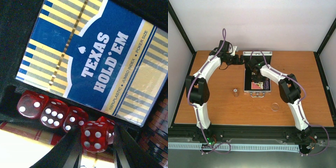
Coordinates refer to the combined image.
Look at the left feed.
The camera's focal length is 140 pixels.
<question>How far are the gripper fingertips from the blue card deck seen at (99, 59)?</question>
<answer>5.0 centimeters</answer>
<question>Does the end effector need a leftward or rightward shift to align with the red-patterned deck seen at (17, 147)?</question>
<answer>left</answer>
